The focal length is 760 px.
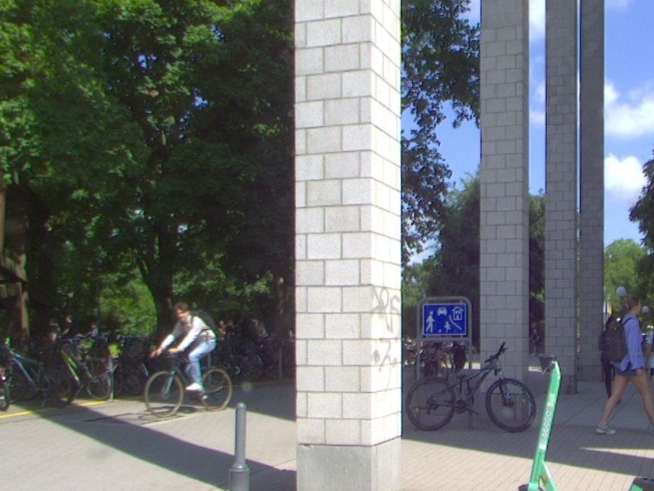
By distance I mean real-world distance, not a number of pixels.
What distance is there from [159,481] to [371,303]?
312cm

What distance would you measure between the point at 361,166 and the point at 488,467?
10.7 ft

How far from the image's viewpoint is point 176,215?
18.0 metres

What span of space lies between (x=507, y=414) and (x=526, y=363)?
2.56ft

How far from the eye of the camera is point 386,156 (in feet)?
20.5

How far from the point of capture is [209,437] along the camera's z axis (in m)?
10.4

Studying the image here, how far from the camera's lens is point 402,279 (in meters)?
6.46

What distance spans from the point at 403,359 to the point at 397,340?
18 cm

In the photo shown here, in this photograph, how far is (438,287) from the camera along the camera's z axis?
5481 cm

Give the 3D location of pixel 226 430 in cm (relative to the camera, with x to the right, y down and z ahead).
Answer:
(-138, 249, 1096)

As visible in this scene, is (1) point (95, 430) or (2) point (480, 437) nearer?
(2) point (480, 437)

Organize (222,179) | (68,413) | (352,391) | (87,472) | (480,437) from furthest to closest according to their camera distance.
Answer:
(222,179) → (68,413) → (480,437) → (87,472) → (352,391)

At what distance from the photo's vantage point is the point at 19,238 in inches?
775

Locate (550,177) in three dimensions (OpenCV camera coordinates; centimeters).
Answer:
(483, -147, 1623)

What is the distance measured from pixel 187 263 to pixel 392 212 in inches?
520

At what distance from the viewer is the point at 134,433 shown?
34.9 ft

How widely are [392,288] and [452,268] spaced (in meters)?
47.0

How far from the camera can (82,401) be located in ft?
46.9

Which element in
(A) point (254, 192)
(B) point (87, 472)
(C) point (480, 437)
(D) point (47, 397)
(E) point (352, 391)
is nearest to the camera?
(E) point (352, 391)

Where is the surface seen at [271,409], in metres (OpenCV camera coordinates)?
(-0.94, 2.70, 13.30)

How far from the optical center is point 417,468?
7.40m

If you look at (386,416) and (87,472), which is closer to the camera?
(386,416)

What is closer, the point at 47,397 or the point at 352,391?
the point at 352,391
